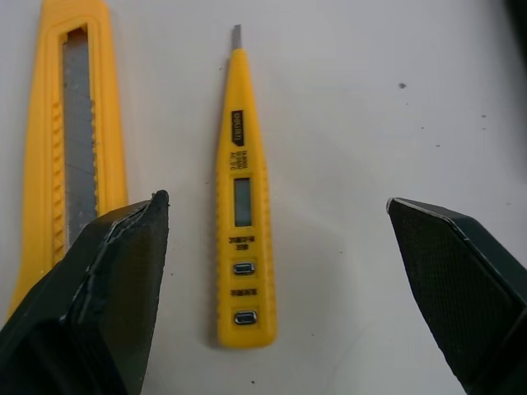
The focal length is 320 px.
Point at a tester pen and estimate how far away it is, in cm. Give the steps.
Position in the image: (241, 206)
Opposite edges: (245, 53), (247, 347)
Apparent size = √((247 − 245)² + (347 − 53)²) = 294 px
True size ≈ 11.2 cm
Distance = focal length × true size ÷ apparent size = 320 × 11.2 ÷ 294 = 12.2 cm
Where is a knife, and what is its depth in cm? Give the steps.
Position in the image: (74, 157)
Opposite edges: (24, 155), (124, 164)
Apparent size = √((124 − 24)² + (164 − 155)²) = 100 px
True size ≈ 3.6 cm
Distance = focal length × true size ÷ apparent size = 320 × 3.6 ÷ 100 = 11.5 cm
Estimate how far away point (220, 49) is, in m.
0.140
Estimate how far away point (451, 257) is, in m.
0.071
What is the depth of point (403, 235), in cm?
9.3
